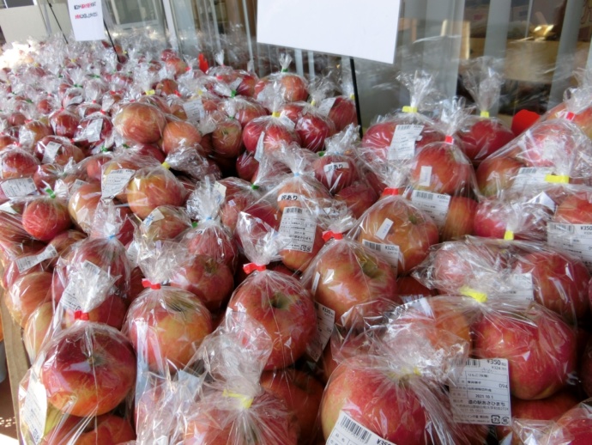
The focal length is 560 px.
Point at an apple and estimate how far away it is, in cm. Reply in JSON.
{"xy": [528, 349], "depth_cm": 47.0}
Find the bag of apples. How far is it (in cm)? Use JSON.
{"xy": [485, 100], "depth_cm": 90.3}
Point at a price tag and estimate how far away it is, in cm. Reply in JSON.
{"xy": [482, 393], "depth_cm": 47.6}
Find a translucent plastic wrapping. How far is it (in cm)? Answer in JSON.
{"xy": [273, 294], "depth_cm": 55.4}
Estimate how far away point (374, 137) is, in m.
0.87
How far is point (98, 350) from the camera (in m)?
0.52
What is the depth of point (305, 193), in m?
0.73
